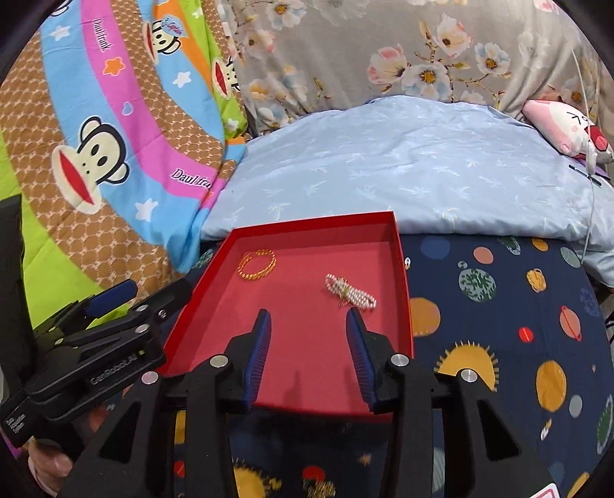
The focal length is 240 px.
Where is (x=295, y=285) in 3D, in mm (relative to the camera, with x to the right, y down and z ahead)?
(-17, 36, 302)

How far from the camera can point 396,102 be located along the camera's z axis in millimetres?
770

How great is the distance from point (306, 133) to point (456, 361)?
0.801m

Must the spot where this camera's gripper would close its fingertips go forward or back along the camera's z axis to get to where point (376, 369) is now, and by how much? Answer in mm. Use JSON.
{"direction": "back", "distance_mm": 55}

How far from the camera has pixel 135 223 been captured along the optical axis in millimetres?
385

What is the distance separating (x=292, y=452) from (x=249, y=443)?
0.138ft

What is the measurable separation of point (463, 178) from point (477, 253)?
0.560 feet

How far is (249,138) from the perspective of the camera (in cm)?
84.6

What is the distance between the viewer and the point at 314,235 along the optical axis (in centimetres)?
33.4

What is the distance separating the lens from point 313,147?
0.615 metres

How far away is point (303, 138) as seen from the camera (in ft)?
2.344

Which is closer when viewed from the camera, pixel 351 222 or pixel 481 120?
pixel 351 222

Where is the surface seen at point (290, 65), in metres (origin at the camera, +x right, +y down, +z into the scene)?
(-0.075, -0.818, 0.761)

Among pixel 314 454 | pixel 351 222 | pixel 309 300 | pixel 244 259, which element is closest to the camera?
pixel 314 454

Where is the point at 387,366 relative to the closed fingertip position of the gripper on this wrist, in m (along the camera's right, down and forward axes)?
(0.027, 0.002, -0.055)

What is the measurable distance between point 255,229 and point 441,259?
26.4 cm

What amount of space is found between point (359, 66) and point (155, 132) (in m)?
0.797

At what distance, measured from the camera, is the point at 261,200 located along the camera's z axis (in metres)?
0.427

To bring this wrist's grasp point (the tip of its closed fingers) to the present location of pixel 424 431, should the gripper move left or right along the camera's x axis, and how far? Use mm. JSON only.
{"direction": "right", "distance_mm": 30}

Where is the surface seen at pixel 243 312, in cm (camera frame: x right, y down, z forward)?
(-8.2, 6.9, 29.0)

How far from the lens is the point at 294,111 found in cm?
95.9

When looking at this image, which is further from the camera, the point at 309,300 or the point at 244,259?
the point at 244,259

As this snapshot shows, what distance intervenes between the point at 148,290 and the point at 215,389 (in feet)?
1.175

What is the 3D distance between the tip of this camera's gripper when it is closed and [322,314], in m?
0.134

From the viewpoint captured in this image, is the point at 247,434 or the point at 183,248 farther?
the point at 183,248

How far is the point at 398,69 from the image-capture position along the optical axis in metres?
0.682

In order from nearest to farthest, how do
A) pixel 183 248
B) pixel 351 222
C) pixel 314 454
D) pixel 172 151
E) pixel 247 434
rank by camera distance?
1. pixel 314 454
2. pixel 247 434
3. pixel 351 222
4. pixel 183 248
5. pixel 172 151
